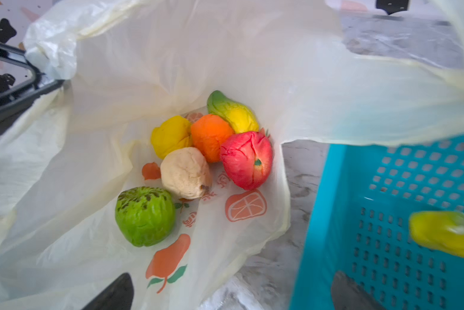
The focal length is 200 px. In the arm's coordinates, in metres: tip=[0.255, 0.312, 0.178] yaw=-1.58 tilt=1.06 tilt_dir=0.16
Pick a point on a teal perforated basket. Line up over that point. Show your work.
Teal perforated basket: pixel (415, 177)
Going straight down, the gripper lands at: (270, 295)
Offset right in the image ≈ 0.162 m
Offset up in the image ≈ 0.093 m
Image right, in the arm's axes = (cos(yaw), sin(yaw)) = (cos(-1.58), sin(-1.58)) = (-0.009, -1.000)
Image up, in the arm's axes = (-sin(yaw), cos(yaw)) = (1.000, -0.009)
Move = offset right * image right + offset up * image up = 0.162 * (-0.009, -1.000) + 0.093 * (1.000, -0.009) = (0.092, -0.163) m
Target = tip + move = (0.255, 0.312) + (0.092, -0.163) = (0.347, 0.149) m
Length of the move = sqrt(0.092^2 + (-0.163)^2) = 0.187 m
Lined up before the move (within 0.02 m)? 0.187 >= 0.02, so no
